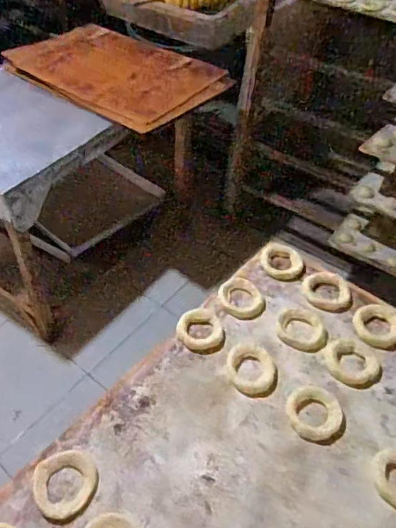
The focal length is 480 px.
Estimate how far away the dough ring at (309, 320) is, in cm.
63.4
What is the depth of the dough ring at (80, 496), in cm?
50.6
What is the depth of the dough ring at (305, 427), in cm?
54.7
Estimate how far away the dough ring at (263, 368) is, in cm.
58.9
